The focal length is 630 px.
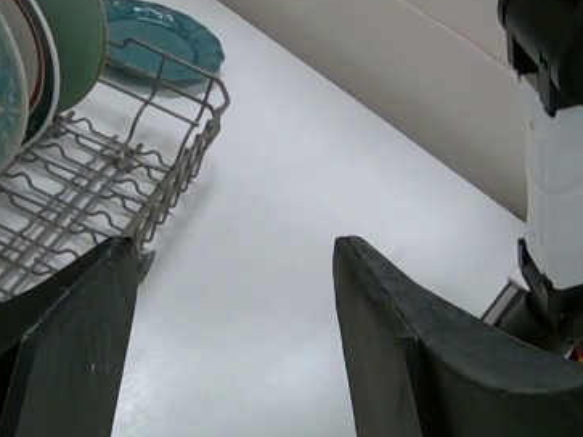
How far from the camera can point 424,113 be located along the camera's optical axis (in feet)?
3.064

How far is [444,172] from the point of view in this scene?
88.5 centimetres

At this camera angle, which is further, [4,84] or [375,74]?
[375,74]

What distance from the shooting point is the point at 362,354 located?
0.379 feet

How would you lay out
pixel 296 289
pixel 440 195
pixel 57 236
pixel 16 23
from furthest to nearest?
pixel 440 195
pixel 296 289
pixel 57 236
pixel 16 23

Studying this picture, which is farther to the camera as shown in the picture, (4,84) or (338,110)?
(338,110)

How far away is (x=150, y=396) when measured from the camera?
18.50 inches

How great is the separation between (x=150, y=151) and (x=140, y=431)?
0.303 metres

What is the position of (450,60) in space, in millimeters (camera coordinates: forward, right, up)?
(884, 223, 223)

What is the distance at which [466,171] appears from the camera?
0.927 metres

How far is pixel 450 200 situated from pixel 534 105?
1.347 ft

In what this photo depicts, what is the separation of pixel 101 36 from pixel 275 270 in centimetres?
27.5

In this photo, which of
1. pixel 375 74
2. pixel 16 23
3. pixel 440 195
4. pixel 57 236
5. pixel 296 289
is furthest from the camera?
pixel 375 74

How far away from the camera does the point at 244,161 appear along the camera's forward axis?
724 millimetres

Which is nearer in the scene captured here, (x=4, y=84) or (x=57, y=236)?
(x=4, y=84)

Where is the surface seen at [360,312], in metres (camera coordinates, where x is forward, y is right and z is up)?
(0.116, 0.012, -0.017)

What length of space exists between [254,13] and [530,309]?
26.85 inches

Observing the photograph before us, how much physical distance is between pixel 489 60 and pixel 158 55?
1.459 feet

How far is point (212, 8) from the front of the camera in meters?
0.997

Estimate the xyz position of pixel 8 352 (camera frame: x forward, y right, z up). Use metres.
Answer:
(0.080, -0.036, -0.017)

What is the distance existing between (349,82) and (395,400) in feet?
3.063

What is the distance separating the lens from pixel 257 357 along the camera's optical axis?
53.1cm

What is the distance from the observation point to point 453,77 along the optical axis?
889 millimetres
